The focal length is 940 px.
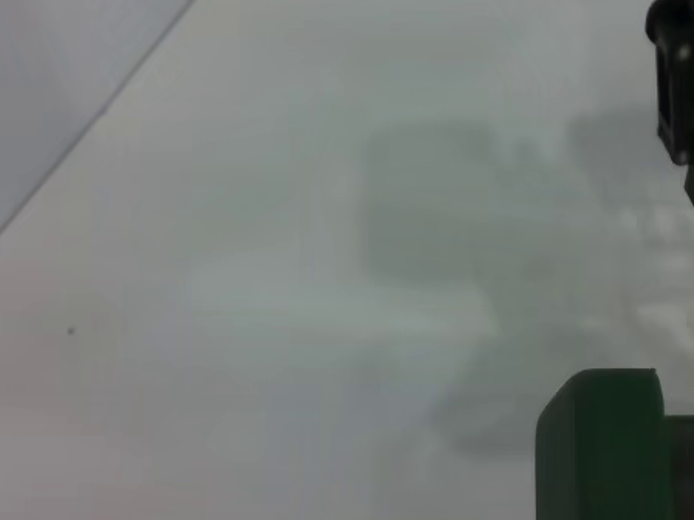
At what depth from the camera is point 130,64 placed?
54.6 centimetres

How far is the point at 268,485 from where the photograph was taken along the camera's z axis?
373 millimetres

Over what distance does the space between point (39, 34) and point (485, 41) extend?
0.232 metres

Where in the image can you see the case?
(600, 499)

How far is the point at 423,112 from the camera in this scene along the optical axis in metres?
0.492

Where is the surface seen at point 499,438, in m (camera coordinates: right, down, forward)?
(0.060, 0.070, 0.368)

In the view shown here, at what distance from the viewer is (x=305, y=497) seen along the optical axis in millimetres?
367

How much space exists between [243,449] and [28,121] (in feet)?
0.695

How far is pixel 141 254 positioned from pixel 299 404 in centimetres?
12.3

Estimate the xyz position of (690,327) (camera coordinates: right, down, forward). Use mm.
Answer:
(141, 28, 385)

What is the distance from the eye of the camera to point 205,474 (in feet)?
1.251

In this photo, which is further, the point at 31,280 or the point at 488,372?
the point at 31,280

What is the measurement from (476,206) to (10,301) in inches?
8.91

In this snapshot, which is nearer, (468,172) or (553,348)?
(553,348)

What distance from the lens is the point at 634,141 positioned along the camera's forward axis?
1.490 ft

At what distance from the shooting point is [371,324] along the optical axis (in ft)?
1.356

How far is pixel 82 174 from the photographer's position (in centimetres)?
50.5
